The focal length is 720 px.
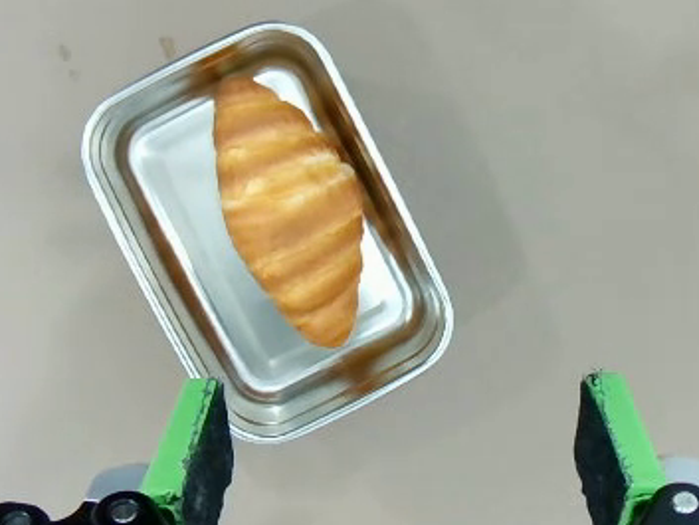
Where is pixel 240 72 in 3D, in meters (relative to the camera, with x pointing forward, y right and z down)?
(0.368, -0.058, -0.100)

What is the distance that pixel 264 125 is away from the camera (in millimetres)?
345

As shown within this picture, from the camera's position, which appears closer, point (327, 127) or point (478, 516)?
point (327, 127)

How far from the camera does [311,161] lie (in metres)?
0.344

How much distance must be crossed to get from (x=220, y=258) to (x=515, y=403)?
0.188 m

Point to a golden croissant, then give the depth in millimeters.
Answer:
(290, 209), 338 millimeters

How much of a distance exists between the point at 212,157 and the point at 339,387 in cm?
14.0

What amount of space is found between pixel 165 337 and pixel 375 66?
187mm

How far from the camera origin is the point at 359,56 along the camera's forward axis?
0.375 m

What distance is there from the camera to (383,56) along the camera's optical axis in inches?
14.79

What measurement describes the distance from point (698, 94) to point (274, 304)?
0.282 m

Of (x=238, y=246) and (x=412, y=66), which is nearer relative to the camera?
(x=238, y=246)

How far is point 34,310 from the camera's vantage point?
1.238 ft

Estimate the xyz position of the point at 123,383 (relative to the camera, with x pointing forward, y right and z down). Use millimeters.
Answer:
(387, -126, 69)

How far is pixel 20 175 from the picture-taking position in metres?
0.367

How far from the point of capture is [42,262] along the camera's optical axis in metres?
0.375

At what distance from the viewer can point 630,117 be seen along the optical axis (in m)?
0.392

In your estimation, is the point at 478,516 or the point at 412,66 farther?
the point at 478,516
